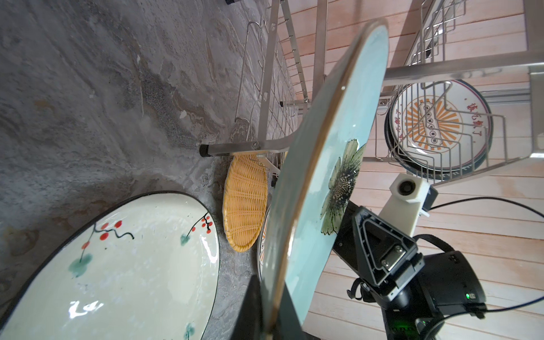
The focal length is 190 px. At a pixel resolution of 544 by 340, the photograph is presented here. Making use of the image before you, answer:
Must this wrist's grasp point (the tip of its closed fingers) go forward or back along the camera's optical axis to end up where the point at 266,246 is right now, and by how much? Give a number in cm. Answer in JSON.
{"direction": "back", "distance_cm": 1.7}

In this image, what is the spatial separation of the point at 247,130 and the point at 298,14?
36.3cm

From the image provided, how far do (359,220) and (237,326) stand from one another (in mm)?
171

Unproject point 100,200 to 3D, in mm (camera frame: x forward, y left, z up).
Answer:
(145, 126, -18)

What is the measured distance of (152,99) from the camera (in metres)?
0.182

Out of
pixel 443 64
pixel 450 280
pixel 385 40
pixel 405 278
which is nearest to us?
pixel 385 40

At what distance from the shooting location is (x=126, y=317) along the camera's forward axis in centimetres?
16.0

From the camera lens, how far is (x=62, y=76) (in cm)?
12.3

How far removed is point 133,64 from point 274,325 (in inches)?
8.14

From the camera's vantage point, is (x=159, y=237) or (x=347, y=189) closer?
(x=347, y=189)

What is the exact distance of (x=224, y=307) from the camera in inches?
12.75

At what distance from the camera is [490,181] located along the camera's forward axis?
66.0cm

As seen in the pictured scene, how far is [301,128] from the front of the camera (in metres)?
0.078

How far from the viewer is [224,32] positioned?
289 mm

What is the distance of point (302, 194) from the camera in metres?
0.067

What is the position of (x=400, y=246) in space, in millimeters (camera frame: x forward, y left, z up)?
(203, -143, -71)

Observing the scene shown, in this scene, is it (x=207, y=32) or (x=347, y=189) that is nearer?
(x=347, y=189)

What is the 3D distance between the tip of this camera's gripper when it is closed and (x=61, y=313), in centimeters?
13.2

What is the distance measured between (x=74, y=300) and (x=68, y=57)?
5.86 inches

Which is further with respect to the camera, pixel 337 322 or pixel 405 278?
pixel 337 322

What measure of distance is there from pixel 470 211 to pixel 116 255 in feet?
3.210

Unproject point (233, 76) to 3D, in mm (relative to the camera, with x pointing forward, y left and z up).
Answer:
(319, 55, 155)

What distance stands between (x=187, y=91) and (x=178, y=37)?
2.03 inches

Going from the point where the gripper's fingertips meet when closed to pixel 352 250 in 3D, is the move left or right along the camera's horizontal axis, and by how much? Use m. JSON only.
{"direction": "right", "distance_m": 0.112}

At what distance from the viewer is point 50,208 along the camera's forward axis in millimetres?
119

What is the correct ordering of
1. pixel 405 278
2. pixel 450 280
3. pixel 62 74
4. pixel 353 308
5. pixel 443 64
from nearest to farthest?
1. pixel 62 74
2. pixel 443 64
3. pixel 405 278
4. pixel 450 280
5. pixel 353 308

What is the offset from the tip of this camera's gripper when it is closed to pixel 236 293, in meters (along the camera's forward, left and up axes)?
(0.266, 0.056, -0.158)
